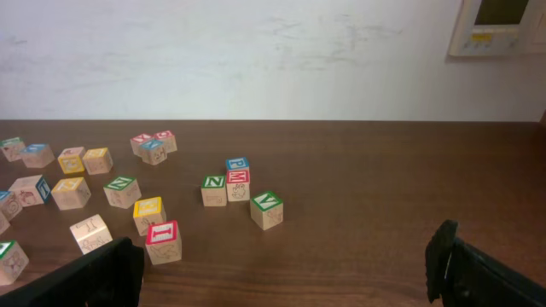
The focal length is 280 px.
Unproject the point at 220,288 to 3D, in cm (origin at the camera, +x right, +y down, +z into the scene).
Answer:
(-4.9, 13.3, 27.0)

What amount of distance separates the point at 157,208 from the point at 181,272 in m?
0.082

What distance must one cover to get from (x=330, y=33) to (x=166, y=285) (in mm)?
509

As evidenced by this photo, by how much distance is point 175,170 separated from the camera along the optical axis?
1.484 feet

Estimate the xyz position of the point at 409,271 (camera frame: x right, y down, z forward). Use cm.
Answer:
(14.3, 12.3, 28.4)

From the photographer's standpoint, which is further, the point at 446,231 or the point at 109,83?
the point at 109,83

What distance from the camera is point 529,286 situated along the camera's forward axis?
61 millimetres

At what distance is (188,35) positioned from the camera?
1.804 feet

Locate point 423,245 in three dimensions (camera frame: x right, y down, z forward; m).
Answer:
(0.175, 0.106, 0.314)

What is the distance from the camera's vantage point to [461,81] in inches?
23.25

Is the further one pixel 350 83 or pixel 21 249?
pixel 350 83

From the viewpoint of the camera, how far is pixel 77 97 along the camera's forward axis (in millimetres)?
619

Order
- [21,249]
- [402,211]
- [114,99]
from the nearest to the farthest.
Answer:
[21,249] < [402,211] < [114,99]

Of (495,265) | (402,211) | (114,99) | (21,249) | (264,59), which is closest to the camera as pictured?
(495,265)

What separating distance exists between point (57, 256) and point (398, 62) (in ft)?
2.118

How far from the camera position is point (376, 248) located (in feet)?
1.019

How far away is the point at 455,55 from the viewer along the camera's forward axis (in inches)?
22.22

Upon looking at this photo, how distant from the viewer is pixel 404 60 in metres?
0.571

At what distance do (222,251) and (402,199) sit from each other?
25.5 cm

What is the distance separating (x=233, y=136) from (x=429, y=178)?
1.174 ft

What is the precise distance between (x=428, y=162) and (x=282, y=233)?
1.000 ft

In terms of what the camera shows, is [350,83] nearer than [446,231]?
No

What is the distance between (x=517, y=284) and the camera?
6.2 cm
